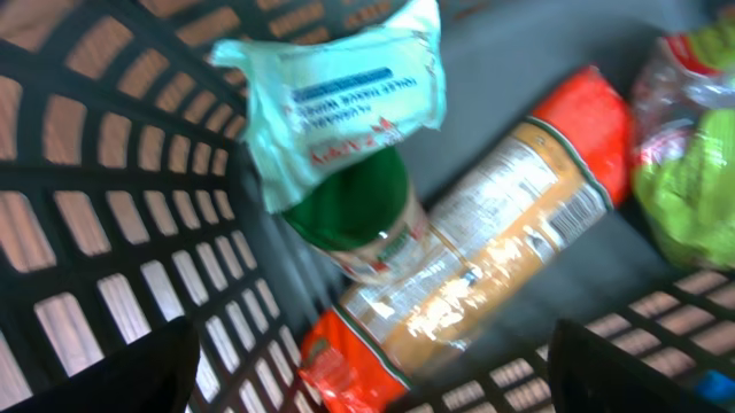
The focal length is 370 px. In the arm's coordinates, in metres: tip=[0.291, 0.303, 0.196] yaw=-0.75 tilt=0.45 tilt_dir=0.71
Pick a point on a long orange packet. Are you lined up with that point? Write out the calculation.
Long orange packet: at (482, 264)
Going straight down, the gripper lands at: (356, 268)
Offset right in the image: about 0.083 m
Offset up in the image: about -0.004 m
Image right, in the arm's axes = (cos(yaw), sin(yaw)) = (cos(-0.75), sin(-0.75)) = (0.732, -0.682)
Image up, in the arm's axes = (-sin(yaw), cos(yaw)) = (0.682, 0.732)
Move = offset right * image right + offset up * image up = 0.083 * (0.732, -0.682) + (-0.004) * (0.682, 0.732) = (0.058, -0.060) m
Target = tip + move = (0.291, 0.303) + (0.058, -0.060) = (0.349, 0.243) m
Length of the move = sqrt(0.058^2 + (-0.060)^2) = 0.083 m
Lined up (within 0.02 m)? 0.083 >= 0.02, so no
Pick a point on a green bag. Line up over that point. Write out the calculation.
Green bag: at (689, 149)
Going straight down, the gripper lands at: (356, 268)
Offset right in the image: about 0.194 m
Offset up in the image: about 0.069 m
Image right, in the arm's axes = (cos(yaw), sin(yaw)) = (cos(-0.75), sin(-0.75)) = (0.732, -0.682)
Image up, in the arm's axes = (-sin(yaw), cos(yaw)) = (0.682, 0.732)
Move = offset right * image right + offset up * image up = 0.194 * (0.732, -0.682) + 0.069 * (0.682, 0.732) = (0.189, -0.082) m
Target = tip + move = (0.291, 0.303) + (0.189, -0.082) = (0.480, 0.221) m
Length of the move = sqrt(0.189^2 + (-0.082)^2) = 0.206 m
Lined up before moving (within 0.02 m)? 0.206 >= 0.02, so no
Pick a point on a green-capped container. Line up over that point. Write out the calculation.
Green-capped container: at (349, 207)
Going straight down, the gripper lands at: (356, 268)
Offset right in the image: about -0.003 m
Offset up in the image: about 0.033 m
Image right, in the arm's axes = (cos(yaw), sin(yaw)) = (cos(-0.75), sin(-0.75)) = (0.732, -0.682)
Image up, in the arm's axes = (-sin(yaw), cos(yaw)) = (0.682, 0.732)
Move = offset right * image right + offset up * image up = -0.003 * (0.732, -0.682) + 0.033 * (0.682, 0.732) = (0.020, 0.026) m
Target = tip + move = (0.291, 0.303) + (0.020, 0.026) = (0.311, 0.329) m
Length of the move = sqrt(0.020^2 + 0.026^2) = 0.033 m
Lined up before moving (within 0.02 m)? 0.033 >= 0.02, so no
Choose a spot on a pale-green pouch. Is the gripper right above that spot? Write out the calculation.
Pale-green pouch: at (343, 103)
Going straight down, the gripper lands at: (356, 268)
Offset right in the image: about -0.007 m
Offset up in the image: about 0.079 m
Image right, in the arm's axes = (cos(yaw), sin(yaw)) = (cos(-0.75), sin(-0.75)) = (0.732, -0.682)
Image up, in the arm's axes = (-sin(yaw), cos(yaw)) = (0.682, 0.732)
Move = offset right * image right + offset up * image up = -0.007 * (0.732, -0.682) + 0.079 * (0.682, 0.732) = (0.049, 0.063) m
Target = tip + move = (0.291, 0.303) + (0.049, 0.063) = (0.340, 0.366) m
Length of the move = sqrt(0.049^2 + 0.063^2) = 0.080 m
Lined up (within 0.02 m)? 0.080 >= 0.02, so no
